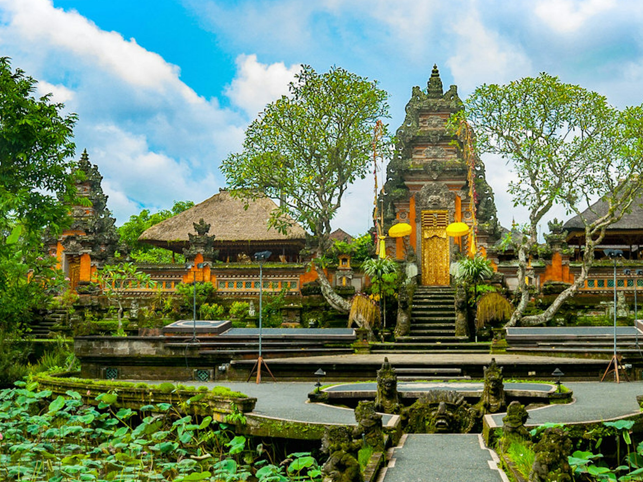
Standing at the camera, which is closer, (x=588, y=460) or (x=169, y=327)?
(x=588, y=460)

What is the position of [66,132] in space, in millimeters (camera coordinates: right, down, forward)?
(-7982, -3497, 24159)

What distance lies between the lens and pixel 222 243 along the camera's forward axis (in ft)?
94.3

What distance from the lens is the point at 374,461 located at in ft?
22.4

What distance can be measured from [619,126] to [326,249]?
9615mm

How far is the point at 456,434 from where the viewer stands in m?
8.75

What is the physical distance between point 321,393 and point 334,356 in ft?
15.1

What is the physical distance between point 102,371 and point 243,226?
1528cm

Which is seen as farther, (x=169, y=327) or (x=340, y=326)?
(x=340, y=326)

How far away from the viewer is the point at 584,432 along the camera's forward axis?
7263mm

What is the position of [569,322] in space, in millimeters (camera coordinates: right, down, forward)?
(6623, 2181, 18221)

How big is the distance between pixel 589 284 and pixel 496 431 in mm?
12700

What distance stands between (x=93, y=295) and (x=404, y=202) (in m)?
10.1

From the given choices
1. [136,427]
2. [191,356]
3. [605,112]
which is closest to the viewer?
[136,427]

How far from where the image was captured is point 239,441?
6.99 metres

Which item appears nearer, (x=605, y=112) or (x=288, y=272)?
(x=605, y=112)

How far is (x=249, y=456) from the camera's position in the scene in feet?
27.2

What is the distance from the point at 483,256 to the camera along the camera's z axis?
778 inches

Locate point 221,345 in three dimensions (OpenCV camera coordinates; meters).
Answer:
(-1.98, 2.13, 15.20)

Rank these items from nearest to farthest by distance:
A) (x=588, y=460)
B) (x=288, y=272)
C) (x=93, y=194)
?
(x=588, y=460)
(x=288, y=272)
(x=93, y=194)

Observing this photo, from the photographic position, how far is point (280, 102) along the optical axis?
22.3 metres

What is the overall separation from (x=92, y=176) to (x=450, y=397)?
21.4 meters

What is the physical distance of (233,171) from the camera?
73.9ft
